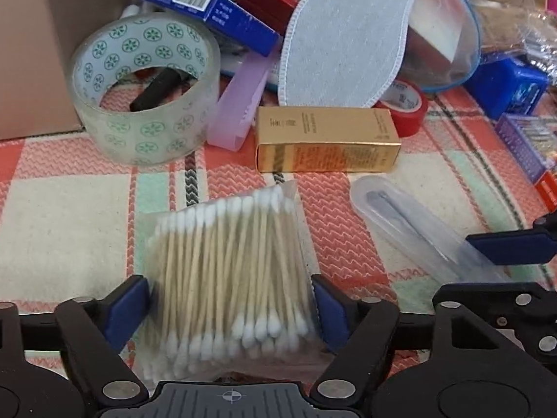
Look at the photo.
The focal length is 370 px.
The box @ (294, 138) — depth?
The depth is 0.191 metres.
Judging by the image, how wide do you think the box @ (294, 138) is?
Just about 0.036 metres.
